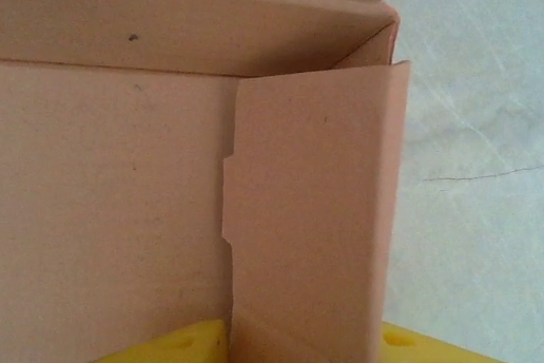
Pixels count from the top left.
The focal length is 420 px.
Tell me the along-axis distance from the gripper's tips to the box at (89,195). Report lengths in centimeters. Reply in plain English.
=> Along the gripper's pointing direction, the box at (89,195) lies ahead of the fingertips by 1.3cm.
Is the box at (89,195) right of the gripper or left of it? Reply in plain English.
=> Relative to my fingers, the box at (89,195) is on my left.
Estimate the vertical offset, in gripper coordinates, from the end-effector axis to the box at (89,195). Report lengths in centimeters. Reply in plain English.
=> The up/down move of the end effector in its own frame that lines it up with the box at (89,195) is 3.0cm up.
